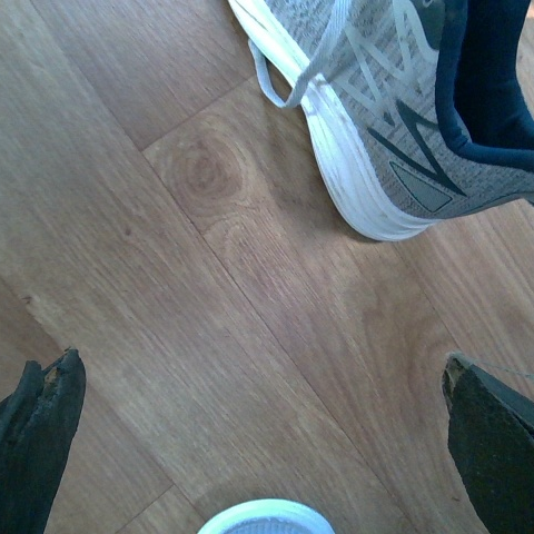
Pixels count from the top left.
Question: Shift the hand to face the shoe at pixel (x=267, y=516): how much over and up or down, in inches?
Answer: Right 0.7 inches / down 7.4 inches

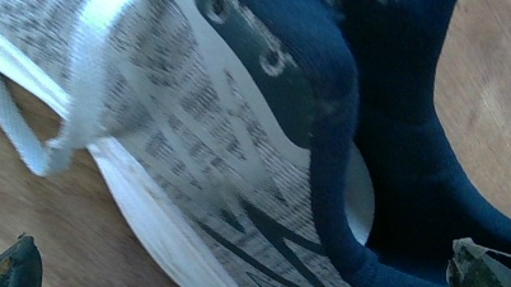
Question: Shift the hand to face the shoe at pixel (x=108, y=12): how much over and up or down, in inches?
Answer: Left 1.0 inches / up 1.8 inches

